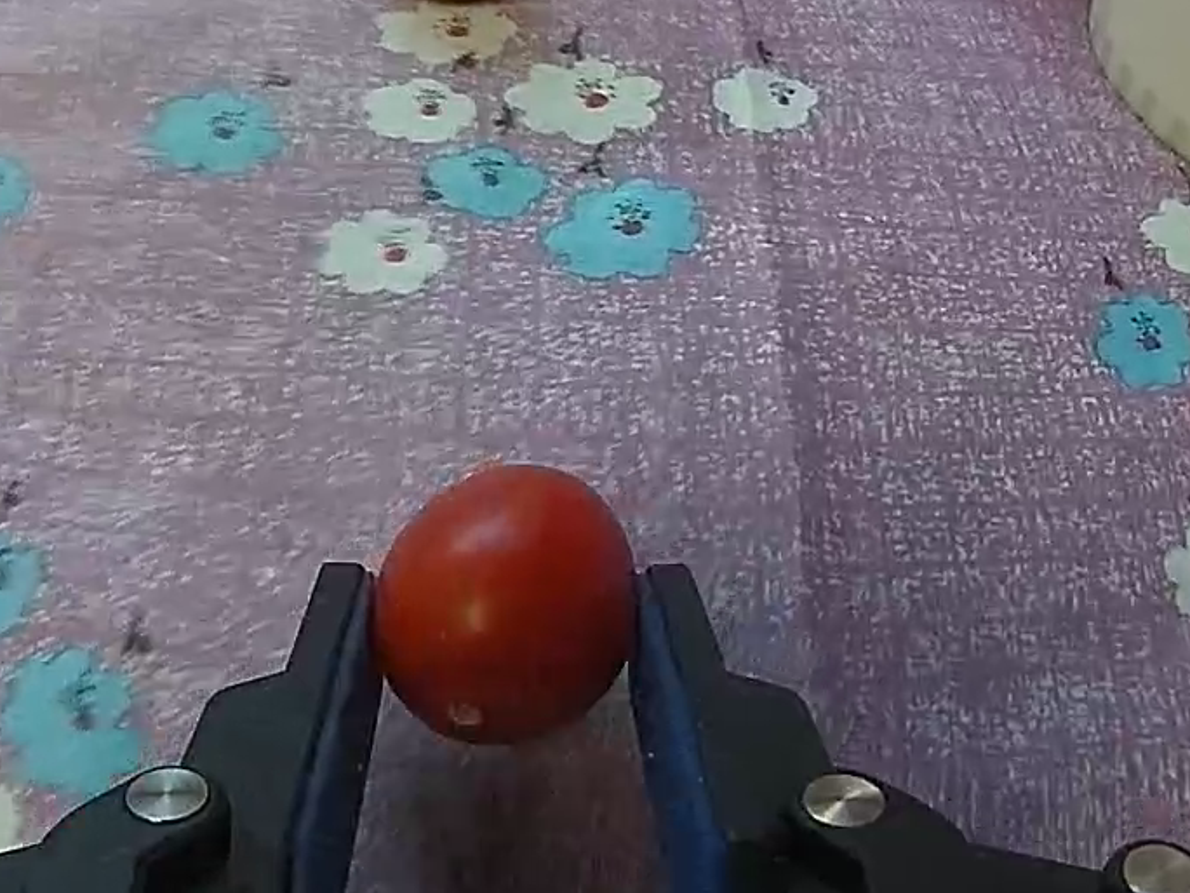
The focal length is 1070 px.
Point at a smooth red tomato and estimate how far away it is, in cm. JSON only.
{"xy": [507, 606], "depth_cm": 10.4}
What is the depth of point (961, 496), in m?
0.148
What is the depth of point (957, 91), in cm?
20.1
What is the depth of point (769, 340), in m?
0.165
